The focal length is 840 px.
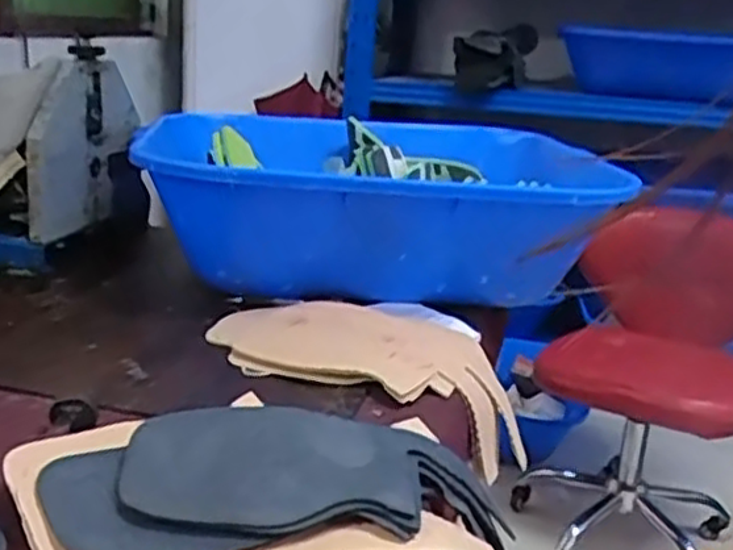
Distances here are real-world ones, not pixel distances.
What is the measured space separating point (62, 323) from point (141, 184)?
0.321 metres

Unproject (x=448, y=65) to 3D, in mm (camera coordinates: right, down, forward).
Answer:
(271, -699, 2822)

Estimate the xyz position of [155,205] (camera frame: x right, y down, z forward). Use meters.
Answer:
(-0.303, -0.100, 1.202)

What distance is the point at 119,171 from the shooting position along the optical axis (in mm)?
1080

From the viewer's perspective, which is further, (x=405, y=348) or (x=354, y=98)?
(x=354, y=98)

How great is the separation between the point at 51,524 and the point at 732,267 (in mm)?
1471

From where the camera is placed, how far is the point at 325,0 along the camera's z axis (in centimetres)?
259.5

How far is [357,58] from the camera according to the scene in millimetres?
2265

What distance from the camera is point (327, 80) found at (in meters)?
2.485

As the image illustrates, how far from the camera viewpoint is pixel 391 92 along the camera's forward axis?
2.313 metres

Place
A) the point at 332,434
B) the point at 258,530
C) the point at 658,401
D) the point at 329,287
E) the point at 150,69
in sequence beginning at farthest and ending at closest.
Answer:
the point at 150,69, the point at 658,401, the point at 329,287, the point at 332,434, the point at 258,530

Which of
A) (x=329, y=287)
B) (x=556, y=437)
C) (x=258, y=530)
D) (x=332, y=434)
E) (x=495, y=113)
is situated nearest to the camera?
(x=258, y=530)

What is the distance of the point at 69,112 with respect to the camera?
0.942m

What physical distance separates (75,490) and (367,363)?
320mm

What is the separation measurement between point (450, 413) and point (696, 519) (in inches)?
48.67

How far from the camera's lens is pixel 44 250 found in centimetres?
94.8

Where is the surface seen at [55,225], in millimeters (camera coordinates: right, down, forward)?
(-377, -60, 1005)

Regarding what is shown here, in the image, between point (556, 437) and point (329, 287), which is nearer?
point (329, 287)

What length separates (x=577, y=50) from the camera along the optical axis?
2304 mm

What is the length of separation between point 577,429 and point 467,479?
4.546 feet

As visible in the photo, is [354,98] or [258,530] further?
[354,98]

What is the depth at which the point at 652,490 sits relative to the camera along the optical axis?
1.790 m

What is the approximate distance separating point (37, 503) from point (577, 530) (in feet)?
4.386
